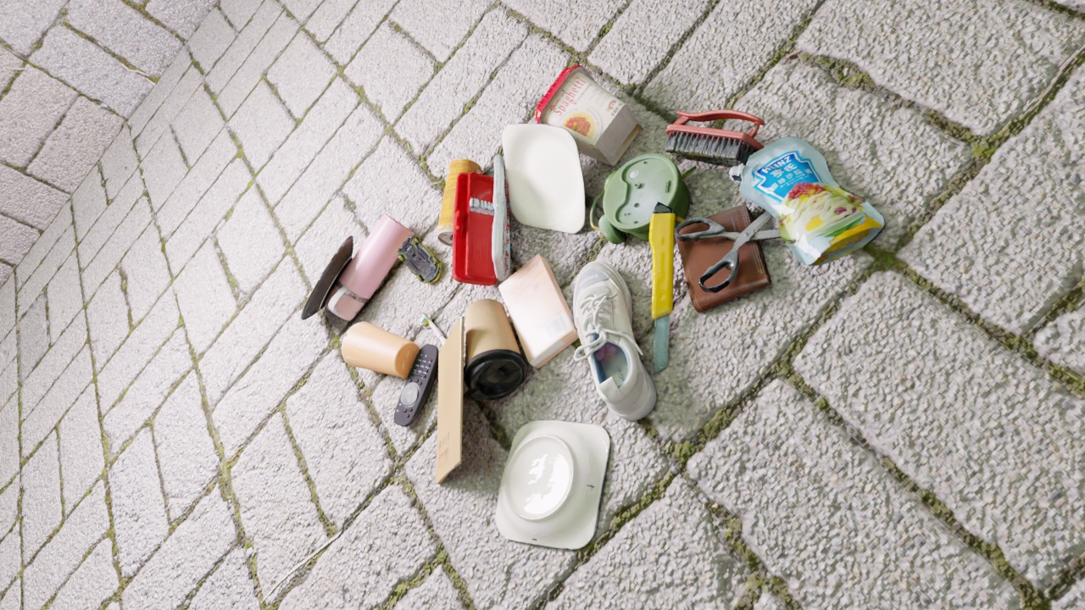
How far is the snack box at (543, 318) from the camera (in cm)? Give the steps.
Edge pixels: (518, 269), (558, 354)
Real size across the line of sight ≈ 13.6 cm
Apparent size = sqrt((558 - 518)^2 + (354 - 269)^2) = 94 px
Focal length ≈ 780 px
Distance = focal length * real size / apparent size = 780 * 13.6 / 94 = 112.9 cm
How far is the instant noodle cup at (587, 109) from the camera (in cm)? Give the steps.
Edge pixels: (549, 87), (629, 145)
Real size across the line of sight ≈ 15.0 cm
Apparent size = sqrt((629 - 549)^2 + (145 - 87)^2) = 99 px
Distance = focal length * real size / apparent size = 780 * 15.0 / 99 = 118.2 cm
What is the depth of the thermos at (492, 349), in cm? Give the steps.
Edge pixels: (494, 300), (495, 399)
Real size across the line of sight ≈ 14.4 cm
Apparent size = sqrt((495 - 494)^2 + (399 - 300)^2) = 99 px
Distance = focal length * real size / apparent size = 780 * 14.4 / 99 = 113.5 cm
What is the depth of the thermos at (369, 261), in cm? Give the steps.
Edge pixels: (399, 222), (335, 316)
Real size across the line of sight ≈ 20.3 cm
Apparent size = sqrt((399 - 335)^2 + (316 - 222)^2) = 114 px
Distance = focal length * real size / apparent size = 780 * 20.3 / 114 = 138.9 cm
